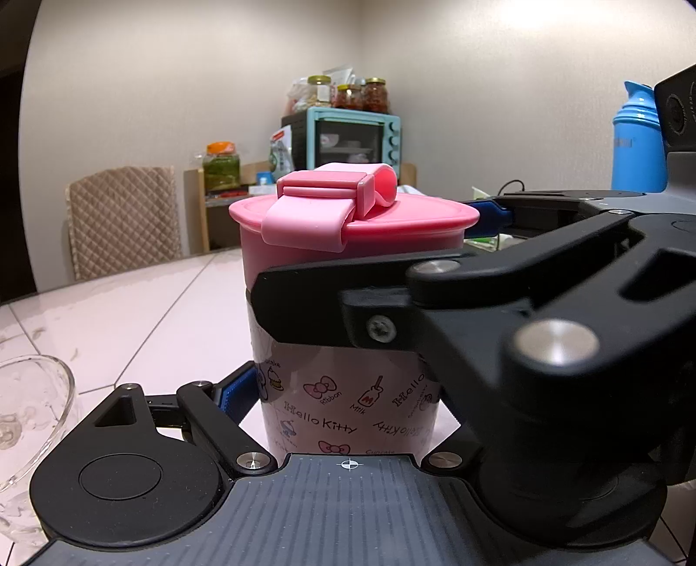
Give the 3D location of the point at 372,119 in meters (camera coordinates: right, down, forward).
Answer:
(0.092, -0.672, 1.183)

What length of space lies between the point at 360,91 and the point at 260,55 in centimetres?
47.0

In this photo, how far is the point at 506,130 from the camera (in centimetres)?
92.0

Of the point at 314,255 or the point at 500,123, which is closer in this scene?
the point at 314,255

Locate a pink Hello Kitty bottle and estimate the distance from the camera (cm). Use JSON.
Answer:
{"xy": [348, 405], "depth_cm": 9.2}

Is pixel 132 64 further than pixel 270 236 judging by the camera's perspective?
Yes

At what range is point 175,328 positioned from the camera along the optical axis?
0.297 metres

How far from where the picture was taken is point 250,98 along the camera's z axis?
1150 millimetres

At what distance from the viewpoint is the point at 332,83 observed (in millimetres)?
1083

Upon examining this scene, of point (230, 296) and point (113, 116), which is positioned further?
point (113, 116)

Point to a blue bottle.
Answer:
(637, 139)

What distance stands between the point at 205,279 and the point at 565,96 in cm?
108.1

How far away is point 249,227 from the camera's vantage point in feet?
0.306

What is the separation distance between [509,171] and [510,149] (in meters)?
0.077

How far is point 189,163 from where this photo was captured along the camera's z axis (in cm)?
110.3

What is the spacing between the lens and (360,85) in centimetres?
119.9

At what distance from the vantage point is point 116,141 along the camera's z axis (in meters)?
0.902

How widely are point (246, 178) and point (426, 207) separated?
4.262ft

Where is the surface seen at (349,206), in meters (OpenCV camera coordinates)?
(0.000, -0.022, 0.086)
